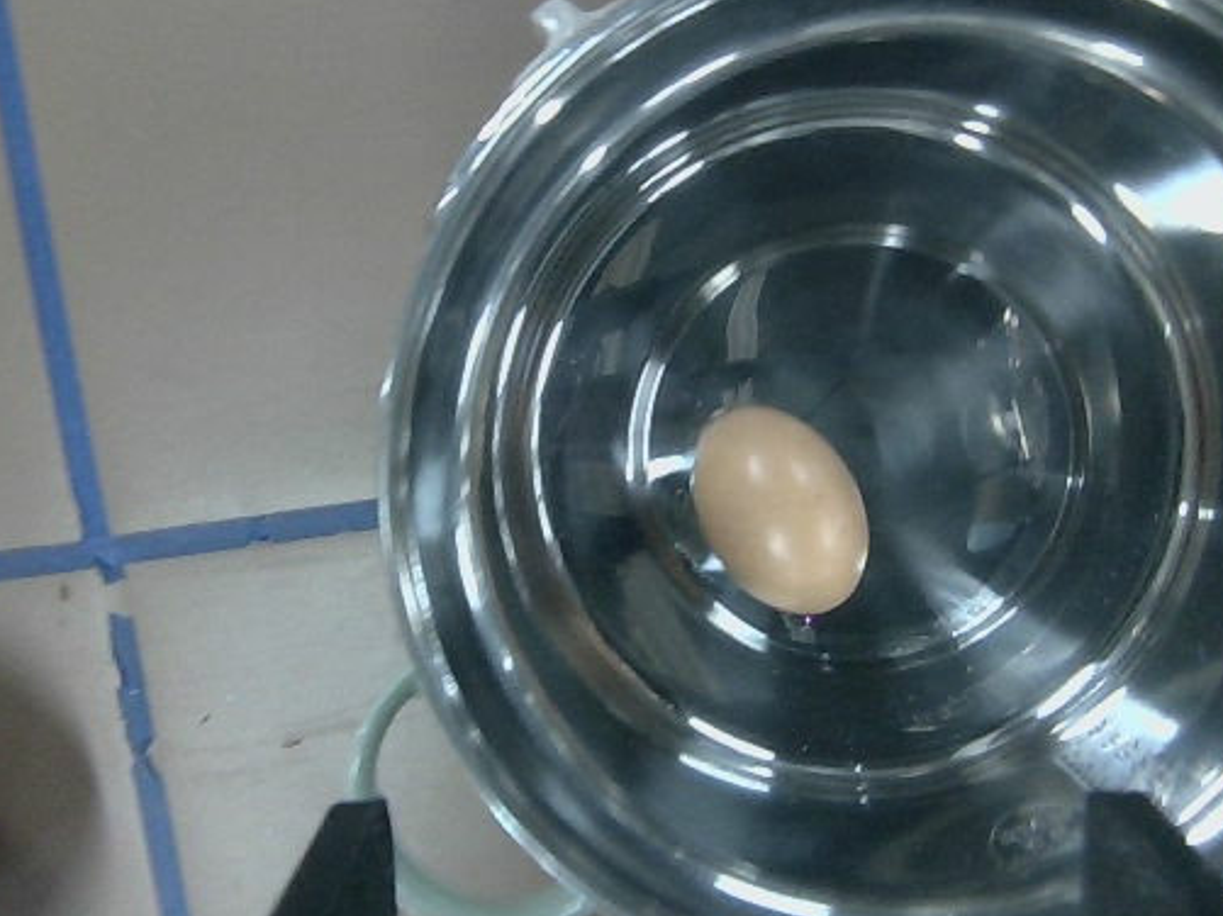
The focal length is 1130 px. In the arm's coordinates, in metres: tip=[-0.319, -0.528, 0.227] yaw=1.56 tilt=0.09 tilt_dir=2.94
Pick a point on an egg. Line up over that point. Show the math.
Egg: at (778, 503)
Where the gripper would land: (680, 598)
Offset right in the picture ~ 0.027 m
Offset up in the picture ~ 0.029 m
Picture right, in the arm's axes = (cos(yaw), sin(yaw)) = (cos(1.56), sin(1.56)) = (0.011, 1.000)
Picture up, in the arm's axes = (-sin(yaw), cos(yaw)) = (-1.000, 0.011)
Move = offset right * picture right + offset up * picture up = 0.027 * (0.011, 1.000) + 0.029 * (-1.000, 0.011) = (-0.029, 0.027) m
Target = tip + move = (-0.319, -0.528) + (-0.029, 0.027) = (-0.348, -0.501) m
Length of the move = sqrt((-0.029)**2 + 0.027**2) = 0.040 m
Lined up before moving (within 0.02 m)? 0.040 >= 0.02, so no
